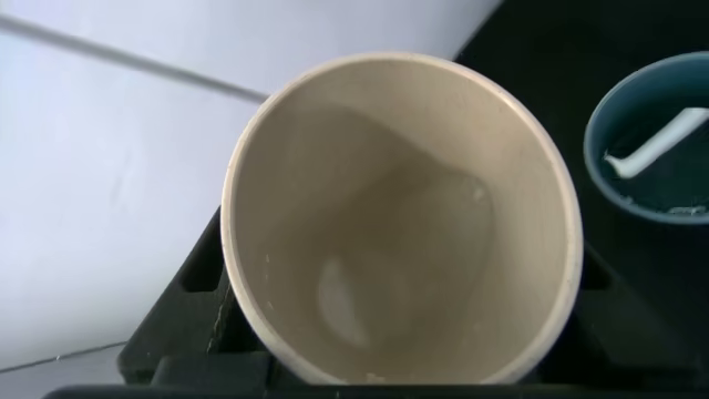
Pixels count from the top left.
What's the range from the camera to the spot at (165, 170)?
Approximately 28.4 cm.
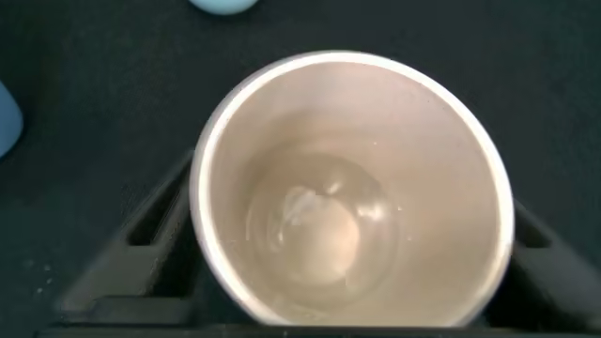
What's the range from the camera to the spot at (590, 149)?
Approximately 20.4 cm.
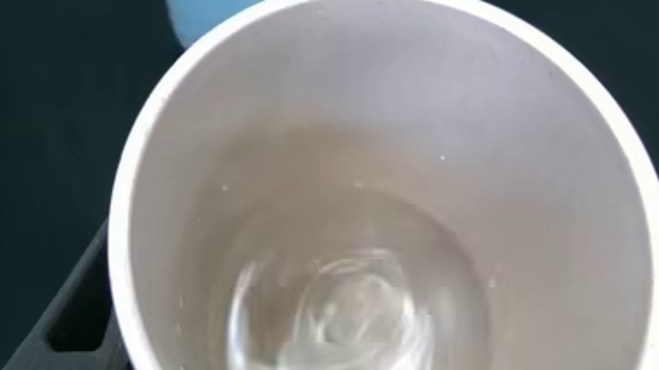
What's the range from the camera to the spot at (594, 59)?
Approximately 29.5 cm.
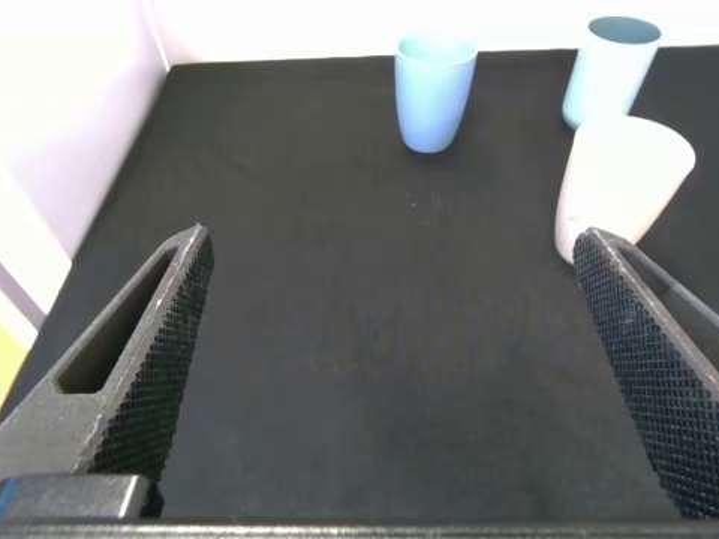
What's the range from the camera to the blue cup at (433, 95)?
Approximately 45.2 cm.
